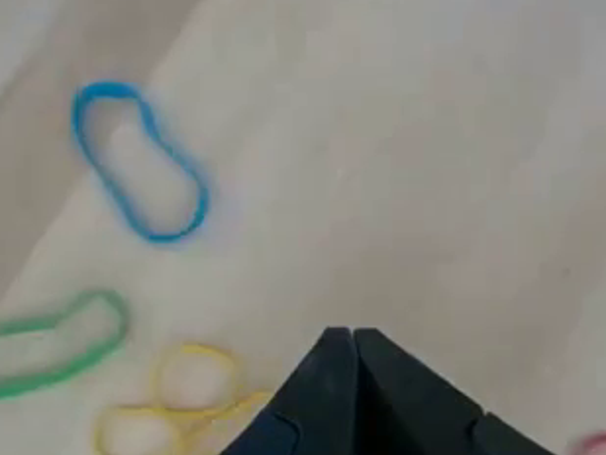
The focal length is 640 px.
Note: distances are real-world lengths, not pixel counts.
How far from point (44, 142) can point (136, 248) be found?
0.059 meters

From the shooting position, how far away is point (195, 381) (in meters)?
0.244

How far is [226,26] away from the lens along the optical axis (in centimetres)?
25.8

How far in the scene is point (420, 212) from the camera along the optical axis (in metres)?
0.248

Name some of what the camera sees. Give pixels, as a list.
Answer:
- blue band [138,161]
- yellow band [163,432]
- green band [38,342]

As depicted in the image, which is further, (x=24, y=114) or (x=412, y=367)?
(x=24, y=114)

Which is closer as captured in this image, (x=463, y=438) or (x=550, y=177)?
(x=463, y=438)

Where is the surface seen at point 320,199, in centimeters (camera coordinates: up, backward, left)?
(1.1, -25.0, -0.7)

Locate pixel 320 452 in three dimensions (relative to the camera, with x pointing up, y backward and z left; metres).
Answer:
(-0.023, -0.063, -0.002)

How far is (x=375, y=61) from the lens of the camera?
0.255 metres

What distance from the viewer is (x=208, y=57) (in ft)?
0.844

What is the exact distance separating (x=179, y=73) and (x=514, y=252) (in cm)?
14.9

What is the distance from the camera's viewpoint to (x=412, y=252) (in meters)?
0.247

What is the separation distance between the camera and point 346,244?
0.813 ft

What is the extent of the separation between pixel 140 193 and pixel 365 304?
0.100m

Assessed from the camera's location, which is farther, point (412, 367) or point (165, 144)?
point (165, 144)

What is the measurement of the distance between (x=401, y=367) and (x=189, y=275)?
0.172 m

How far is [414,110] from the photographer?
9.94 inches
